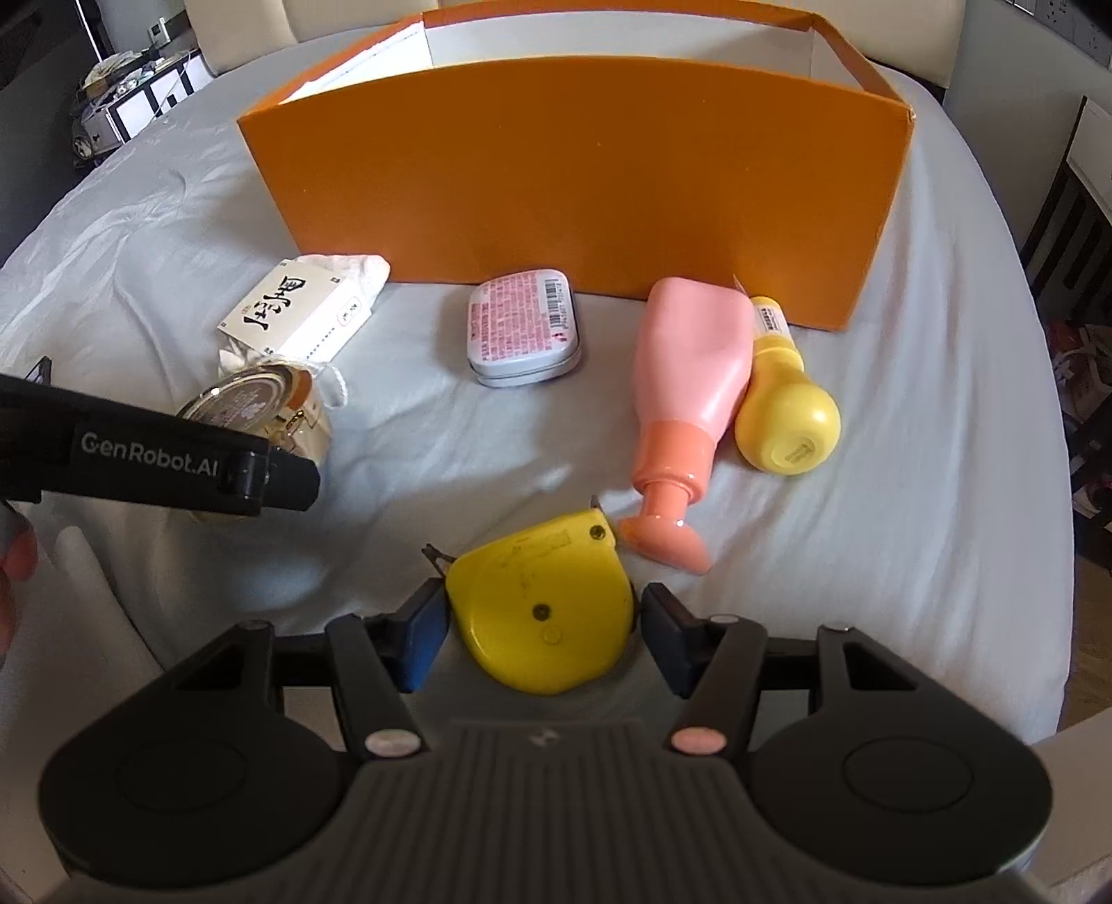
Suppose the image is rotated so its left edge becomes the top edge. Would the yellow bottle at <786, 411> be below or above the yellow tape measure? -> below
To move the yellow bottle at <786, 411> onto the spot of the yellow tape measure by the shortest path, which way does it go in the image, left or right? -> left
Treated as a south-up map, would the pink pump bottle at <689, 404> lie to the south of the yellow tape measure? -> yes
